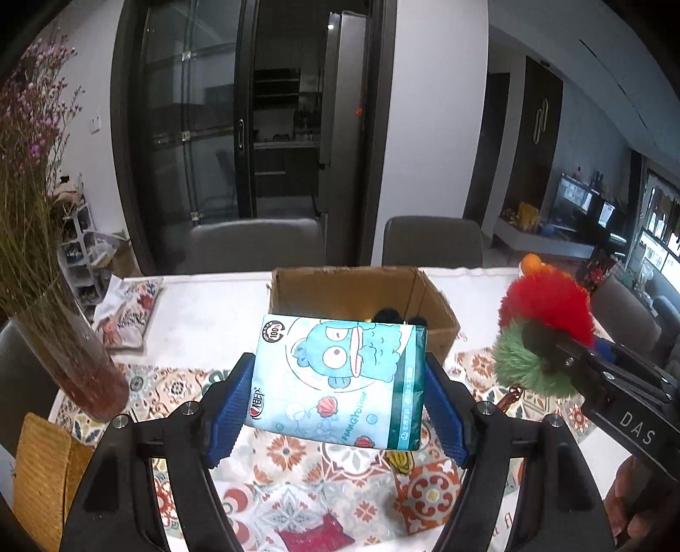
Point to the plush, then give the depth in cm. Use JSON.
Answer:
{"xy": [544, 301], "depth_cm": 10.8}

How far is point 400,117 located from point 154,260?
181.0 cm

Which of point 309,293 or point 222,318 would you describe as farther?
point 222,318

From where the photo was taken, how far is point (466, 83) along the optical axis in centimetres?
99.1

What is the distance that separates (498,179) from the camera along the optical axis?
7.663 feet

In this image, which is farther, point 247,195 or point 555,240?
point 555,240

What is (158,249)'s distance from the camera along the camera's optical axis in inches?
58.71

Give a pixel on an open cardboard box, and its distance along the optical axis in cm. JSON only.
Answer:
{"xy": [429, 306], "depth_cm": 37.9}

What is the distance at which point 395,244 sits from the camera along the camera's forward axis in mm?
710

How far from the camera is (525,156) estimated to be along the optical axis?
1.97 meters

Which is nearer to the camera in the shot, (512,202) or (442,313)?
(442,313)

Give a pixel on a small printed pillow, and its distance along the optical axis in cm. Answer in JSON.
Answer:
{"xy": [128, 314], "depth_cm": 40.1}

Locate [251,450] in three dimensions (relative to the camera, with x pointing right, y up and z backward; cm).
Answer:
(-11.8, -22.2, -29.6)

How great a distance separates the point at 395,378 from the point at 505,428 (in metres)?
0.05

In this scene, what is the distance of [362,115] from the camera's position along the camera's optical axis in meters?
1.28

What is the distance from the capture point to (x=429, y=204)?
145.6cm

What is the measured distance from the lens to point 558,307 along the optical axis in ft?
0.34

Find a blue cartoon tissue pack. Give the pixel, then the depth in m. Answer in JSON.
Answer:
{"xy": [340, 378], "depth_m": 0.095}

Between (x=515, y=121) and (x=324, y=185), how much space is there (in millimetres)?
2246

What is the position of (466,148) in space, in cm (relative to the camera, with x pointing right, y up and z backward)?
(76.2, 83.0, -124.5)

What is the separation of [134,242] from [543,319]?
188.6cm
